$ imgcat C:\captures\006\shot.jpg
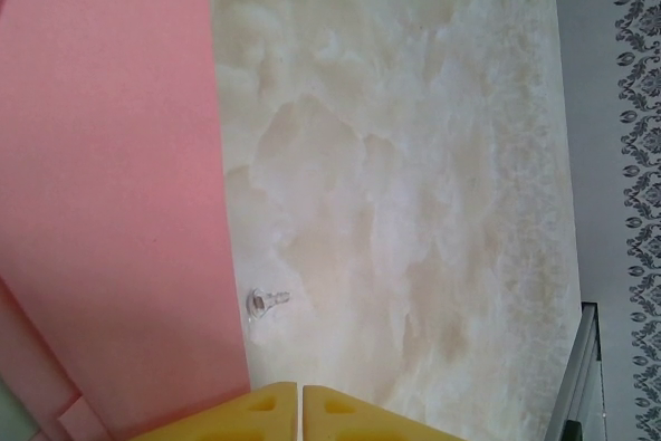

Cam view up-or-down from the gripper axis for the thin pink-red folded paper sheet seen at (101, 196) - Up.
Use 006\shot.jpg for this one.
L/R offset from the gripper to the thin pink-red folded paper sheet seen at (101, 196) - Left by 3.2 cm.
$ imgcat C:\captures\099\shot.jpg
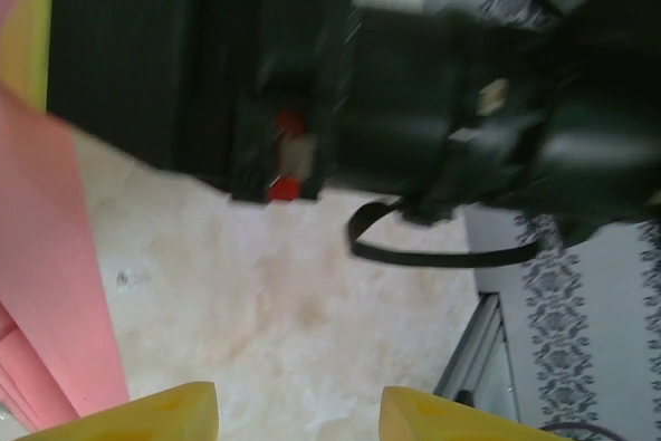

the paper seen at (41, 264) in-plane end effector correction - Left by 8.3 cm, up by 0.5 cm.
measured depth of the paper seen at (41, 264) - 14.0 cm.
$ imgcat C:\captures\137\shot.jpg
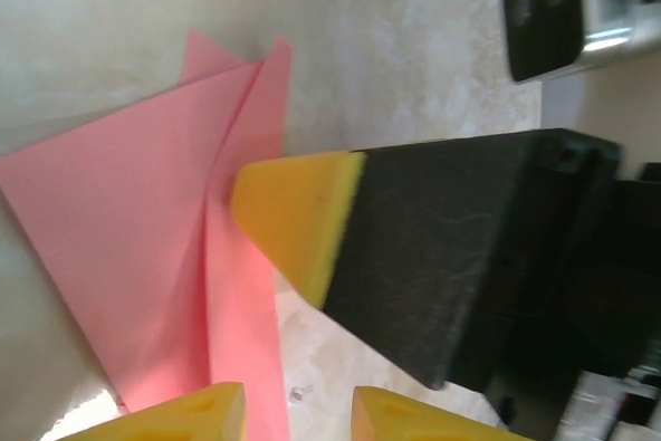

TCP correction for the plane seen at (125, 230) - Left by 4.0 cm, up by 3.1 cm.
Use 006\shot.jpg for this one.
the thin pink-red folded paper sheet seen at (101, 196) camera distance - 7.1 cm.
